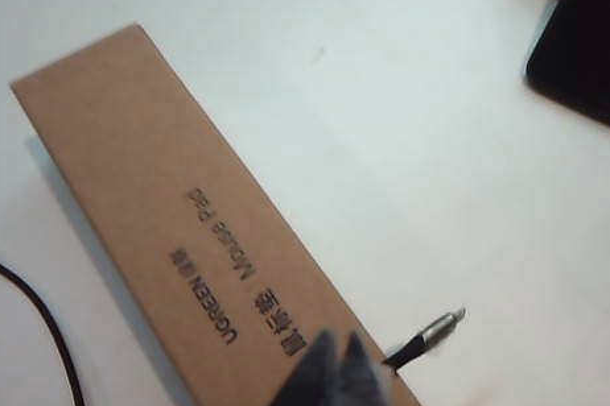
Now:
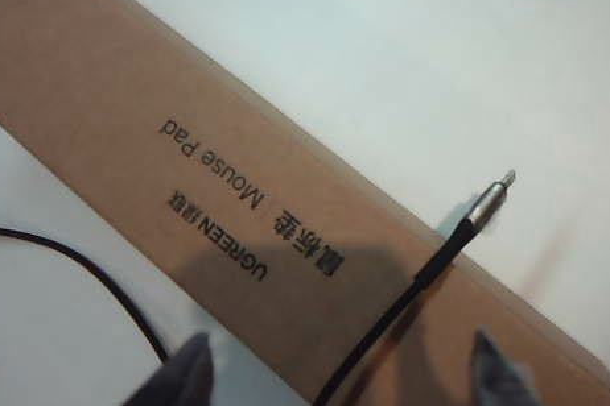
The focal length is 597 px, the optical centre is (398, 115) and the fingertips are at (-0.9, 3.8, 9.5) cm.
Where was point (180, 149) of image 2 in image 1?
[197, 214]
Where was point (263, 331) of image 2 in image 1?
[215, 390]
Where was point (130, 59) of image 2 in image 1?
[181, 134]
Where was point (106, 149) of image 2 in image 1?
[134, 197]
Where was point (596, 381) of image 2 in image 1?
out of view
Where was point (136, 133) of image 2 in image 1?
[165, 192]
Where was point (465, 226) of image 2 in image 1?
[416, 342]
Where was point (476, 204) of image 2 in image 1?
[430, 326]
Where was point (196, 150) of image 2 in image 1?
[210, 219]
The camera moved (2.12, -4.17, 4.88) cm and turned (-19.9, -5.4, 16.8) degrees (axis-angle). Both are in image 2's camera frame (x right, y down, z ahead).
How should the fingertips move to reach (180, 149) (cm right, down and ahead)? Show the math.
Same point in image 1: (197, 214)
Lens distortion: small
Corrected for the turn = (197, 214) rotated by (19.9, 5.4, -16.8) degrees = (265, 52)
Parallax in y = 52 − 149 = -97 px
Pixels from centre = 52 − 115 = -63 px
Depth = (focal length × move down − pixels from centre × move ahead) ÷ parallax = (597 × (-4.17) − (-63) × 4.88) ÷ (-97) = (-2489.49 − (-307.44)) ÷ (-97) = -2182.05 ÷ (-97) = 22.5 cm
Right of the camera = (x − centre x) × depth ÷ focal length = (180 − 398) × 22.5 ÷ 597 = -8.2 cm
Down from the camera = (y − centre y) × depth ÷ focal length = (149 − 115) × 22.5 ÷ 597 = 1.3 cm
From the fingertips = (right, down, depth) − fingertips = (-8.2, 1.3, 22.5) − (-0.9, 3.8, 9.5) = (-7.3, -2.5, 13.0) cm
Between the fingers? no
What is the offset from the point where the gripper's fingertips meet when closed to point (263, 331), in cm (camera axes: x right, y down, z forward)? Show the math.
Same point in image 1: (215, 390)
Lens distortion: small
Corrected for the turn = (215, 390) rotated by (19.9, 5.4, -16.8) degrees = (338, 193)
Parallax in y = 193 − 331 = -138 px
Pixels from centre = 193 − 115 = 78 px
Depth = (focal length × move down − pixels from centre × move ahead) ÷ parallax = (597 × (-4.17) − 78 × 4.88) ÷ (-138) = (-2489.49 − 380.64) ÷ (-138) = -2870.13 ÷ (-138) = 20.8 cm
Right of the camera = (x − centre x) × depth ÷ focal length = (263 − 398) × 20.8 ÷ 597 = -4.7 cm
Down from the camera = (y − centre y) × depth ÷ focal length = (331 − 115) × 20.8 ÷ 597 = 7.5 cm
From the fingertips = (right, down, depth) − fingertips = (-4.7, 7.5, 20.8) − (-0.9, 3.8, 9.5) = (-3.8, 3.7, 11.3) cm
Between the fingers? no
